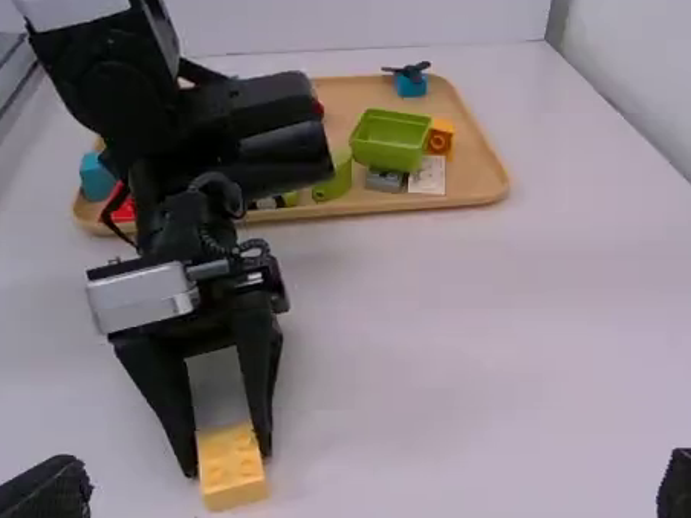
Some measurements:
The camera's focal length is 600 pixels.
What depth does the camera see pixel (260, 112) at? Pixel (260, 112) sits about 34.6 cm away.
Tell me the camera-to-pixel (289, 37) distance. 79.6 cm or so.
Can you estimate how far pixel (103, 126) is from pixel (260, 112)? Looks like 8.4 cm.
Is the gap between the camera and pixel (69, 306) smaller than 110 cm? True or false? True
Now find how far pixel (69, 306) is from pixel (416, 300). I'd say 24.7 cm.
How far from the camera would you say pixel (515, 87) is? Roughly 71.9 cm.
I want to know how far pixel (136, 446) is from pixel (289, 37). approx 60.5 cm
